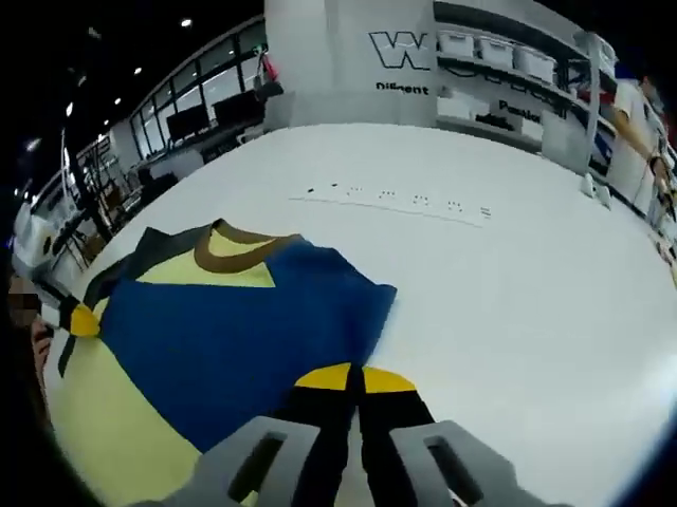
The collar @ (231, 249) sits 200 millimetres from the camera.
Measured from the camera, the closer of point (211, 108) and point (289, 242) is point (289, 242).
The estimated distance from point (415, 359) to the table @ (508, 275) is 120 millimetres.
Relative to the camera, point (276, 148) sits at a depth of 514 millimetres.
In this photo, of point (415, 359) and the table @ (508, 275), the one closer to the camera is point (415, 359).
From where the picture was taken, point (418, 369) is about 118 millimetres away.
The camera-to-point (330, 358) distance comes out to 117 millimetres.
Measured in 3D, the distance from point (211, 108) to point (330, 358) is 4330 millimetres.
